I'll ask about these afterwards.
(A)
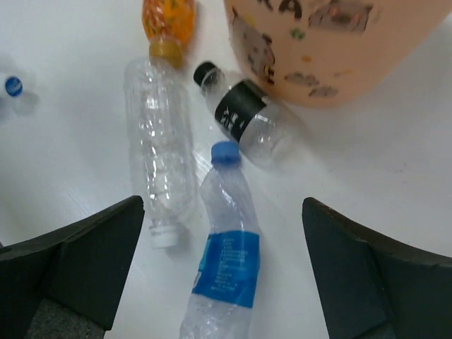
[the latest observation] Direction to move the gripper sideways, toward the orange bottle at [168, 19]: left.
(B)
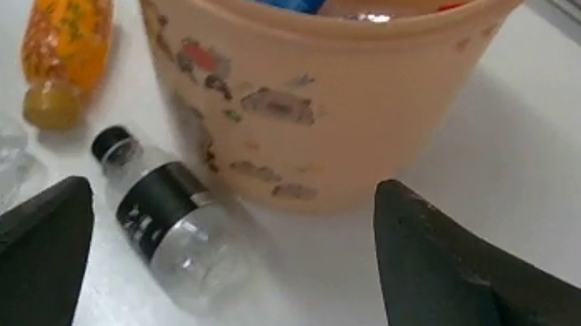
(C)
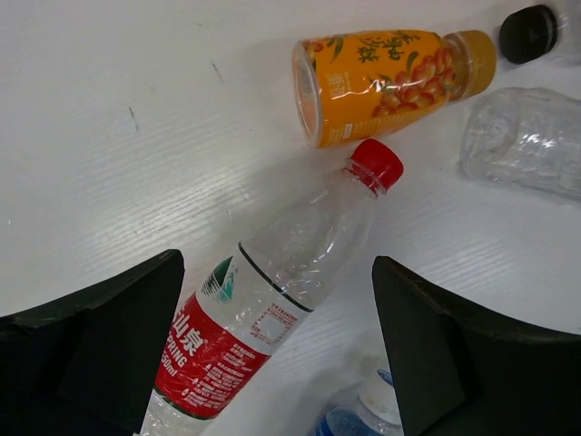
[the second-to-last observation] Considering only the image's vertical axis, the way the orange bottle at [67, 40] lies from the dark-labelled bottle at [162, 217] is up.
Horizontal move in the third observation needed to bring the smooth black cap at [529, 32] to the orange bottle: left.
